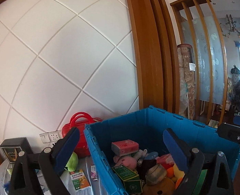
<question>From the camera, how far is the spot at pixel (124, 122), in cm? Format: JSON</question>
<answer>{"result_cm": 56.2}</answer>
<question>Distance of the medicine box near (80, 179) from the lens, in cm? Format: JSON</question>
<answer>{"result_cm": 40.1}</answer>
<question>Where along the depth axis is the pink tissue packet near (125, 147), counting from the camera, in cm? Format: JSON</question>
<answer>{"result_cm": 45.6}</answer>
